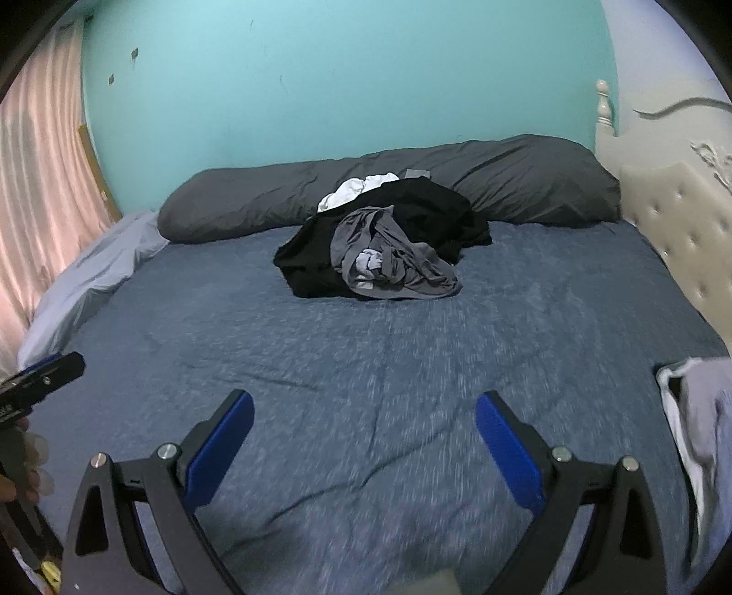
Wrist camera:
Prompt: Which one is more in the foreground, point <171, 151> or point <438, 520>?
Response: Point <438, 520>.

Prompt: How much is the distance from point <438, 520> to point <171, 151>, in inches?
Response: 67.6 inches.

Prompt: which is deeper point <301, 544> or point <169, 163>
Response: Point <169, 163>.

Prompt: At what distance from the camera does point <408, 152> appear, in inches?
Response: 33.8 inches.

